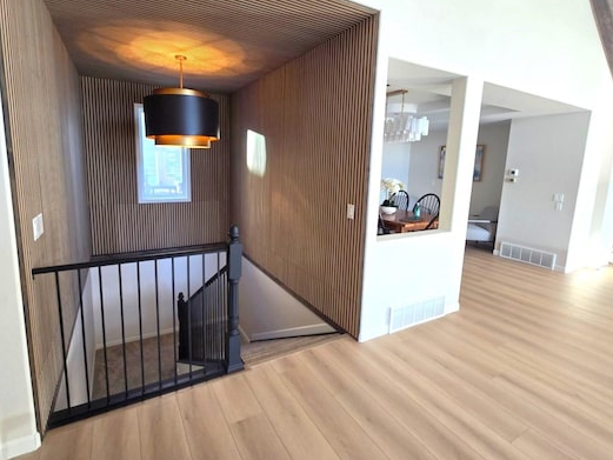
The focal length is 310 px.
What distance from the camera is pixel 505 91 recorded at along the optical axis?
333 cm

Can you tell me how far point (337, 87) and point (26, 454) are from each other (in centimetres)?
316

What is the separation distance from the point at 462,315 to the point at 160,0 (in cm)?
385

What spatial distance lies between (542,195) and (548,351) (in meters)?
3.23

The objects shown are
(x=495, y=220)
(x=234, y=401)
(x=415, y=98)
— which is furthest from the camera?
(x=495, y=220)

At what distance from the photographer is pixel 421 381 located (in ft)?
7.71

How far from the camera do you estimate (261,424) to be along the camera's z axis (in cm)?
190

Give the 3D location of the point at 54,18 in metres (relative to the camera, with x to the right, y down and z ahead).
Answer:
(-1.98, -1.66, 2.29)

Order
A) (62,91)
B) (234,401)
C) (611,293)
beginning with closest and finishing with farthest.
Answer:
(234,401) < (62,91) < (611,293)

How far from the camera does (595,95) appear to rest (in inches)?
171

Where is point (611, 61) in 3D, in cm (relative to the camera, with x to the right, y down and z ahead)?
(413, -229, 428)

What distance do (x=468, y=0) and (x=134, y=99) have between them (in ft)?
14.7

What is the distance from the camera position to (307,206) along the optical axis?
10.9ft

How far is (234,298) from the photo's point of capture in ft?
7.62

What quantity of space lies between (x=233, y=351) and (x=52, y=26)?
9.55ft

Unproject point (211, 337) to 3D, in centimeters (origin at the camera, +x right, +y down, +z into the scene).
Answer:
(-128, 142, 425)

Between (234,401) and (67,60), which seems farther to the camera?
(67,60)

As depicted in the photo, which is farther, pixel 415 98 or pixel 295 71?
pixel 415 98

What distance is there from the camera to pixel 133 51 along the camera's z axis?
3.04m

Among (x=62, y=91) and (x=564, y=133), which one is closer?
(x=62, y=91)

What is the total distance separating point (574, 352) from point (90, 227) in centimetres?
586

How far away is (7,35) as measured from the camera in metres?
1.36

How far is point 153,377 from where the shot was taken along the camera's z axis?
4.41 metres
